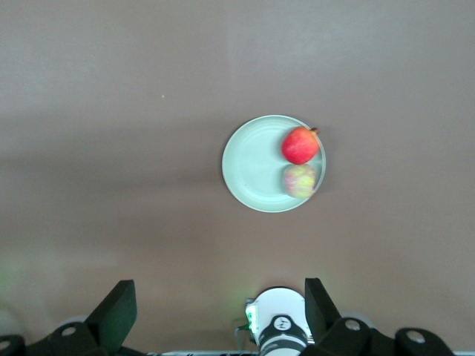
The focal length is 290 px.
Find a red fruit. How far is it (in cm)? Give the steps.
Position in the image: (300, 146)
Endpoints: (290, 132), (313, 155)
Size in pixels = √((313 - 290)² + (155 - 132)²) = 33 px
Actual size ≈ 6.4 cm
Depth = focal length × actual size / size in pixels = 290 × 6.4 / 33 = 56.2 cm
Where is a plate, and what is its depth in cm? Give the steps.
Position in the image: (254, 163)
Endpoints: (266, 116), (266, 211)
Size in pixels = 211 - 116 = 95 px
Actual size ≈ 21.9 cm
Depth = focal length × actual size / size in pixels = 290 × 21.9 / 95 = 66.9 cm
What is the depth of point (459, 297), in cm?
74.9
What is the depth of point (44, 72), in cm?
61.9
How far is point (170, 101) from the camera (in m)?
0.626
